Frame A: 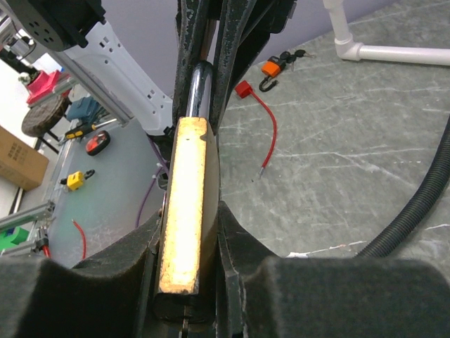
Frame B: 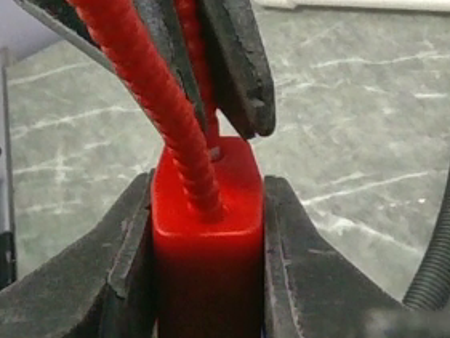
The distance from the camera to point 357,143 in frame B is 21.9 in.
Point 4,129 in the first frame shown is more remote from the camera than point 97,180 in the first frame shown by 65.0 in.
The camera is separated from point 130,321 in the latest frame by 3.9 in.
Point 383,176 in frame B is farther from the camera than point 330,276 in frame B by 17.2 in.
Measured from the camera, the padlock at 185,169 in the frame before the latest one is 3.6 in away.
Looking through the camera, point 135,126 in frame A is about 34.0 in away.
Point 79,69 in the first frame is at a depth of 29.6 in.
